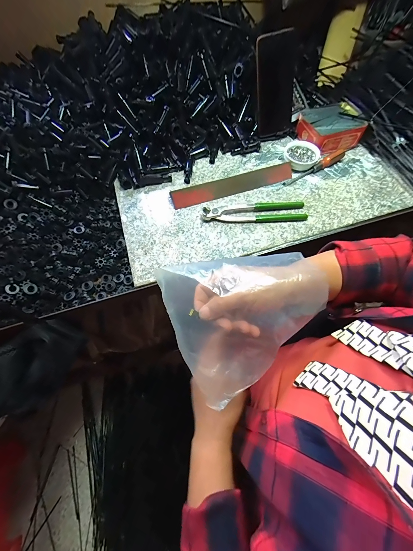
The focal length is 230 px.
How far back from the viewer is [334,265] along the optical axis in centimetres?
29.8

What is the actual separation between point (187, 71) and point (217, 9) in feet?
0.503

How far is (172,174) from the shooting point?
50.5 centimetres

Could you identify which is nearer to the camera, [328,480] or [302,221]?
[328,480]

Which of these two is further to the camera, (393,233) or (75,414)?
(75,414)

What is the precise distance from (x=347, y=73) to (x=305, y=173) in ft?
1.061

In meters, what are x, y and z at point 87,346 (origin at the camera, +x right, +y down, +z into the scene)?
(-0.351, 0.209, 0.673)

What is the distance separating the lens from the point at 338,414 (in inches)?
7.84

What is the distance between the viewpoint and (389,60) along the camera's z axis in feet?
1.633

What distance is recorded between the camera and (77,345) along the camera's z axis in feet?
1.335

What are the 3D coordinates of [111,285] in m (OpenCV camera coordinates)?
(-0.168, 0.017, 0.404)

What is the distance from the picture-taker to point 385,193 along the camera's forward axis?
47.6cm

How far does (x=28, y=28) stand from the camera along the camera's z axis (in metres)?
0.571

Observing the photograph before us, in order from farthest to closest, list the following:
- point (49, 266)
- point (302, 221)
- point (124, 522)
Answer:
point (124, 522)
point (302, 221)
point (49, 266)

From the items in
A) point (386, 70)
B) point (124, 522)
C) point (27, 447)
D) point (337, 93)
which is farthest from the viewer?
point (27, 447)

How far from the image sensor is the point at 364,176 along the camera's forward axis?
49.6 cm

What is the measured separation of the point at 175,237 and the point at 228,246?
0.104 metres

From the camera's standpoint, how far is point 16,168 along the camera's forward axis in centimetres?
40.8

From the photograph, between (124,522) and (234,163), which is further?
(124,522)

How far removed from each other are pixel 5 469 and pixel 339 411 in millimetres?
1256

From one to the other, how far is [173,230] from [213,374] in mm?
274

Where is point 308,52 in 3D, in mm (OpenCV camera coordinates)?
(280, -609, 624)

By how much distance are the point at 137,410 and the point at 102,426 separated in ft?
0.649
